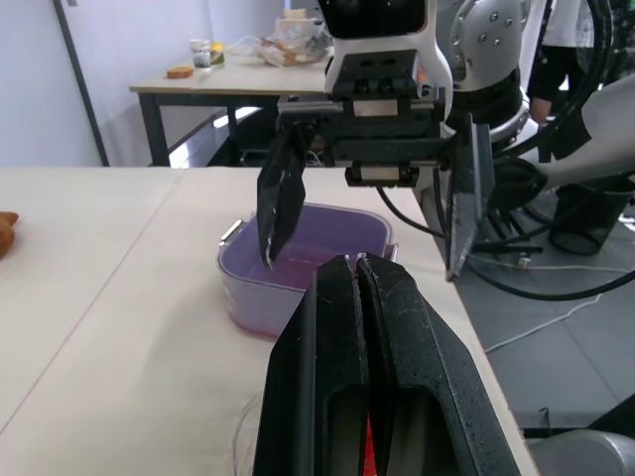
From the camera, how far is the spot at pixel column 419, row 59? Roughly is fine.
approx. 167 mm
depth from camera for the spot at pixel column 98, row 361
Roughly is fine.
approx. 338 mm
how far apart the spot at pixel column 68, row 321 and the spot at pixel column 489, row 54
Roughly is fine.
approx. 424 mm
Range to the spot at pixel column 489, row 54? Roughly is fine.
approx. 234 mm
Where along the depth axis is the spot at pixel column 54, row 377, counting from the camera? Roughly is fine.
approx. 324 mm
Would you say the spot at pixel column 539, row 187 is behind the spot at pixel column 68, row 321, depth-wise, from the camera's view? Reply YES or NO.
NO
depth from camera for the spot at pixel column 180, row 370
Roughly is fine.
approx. 331 mm
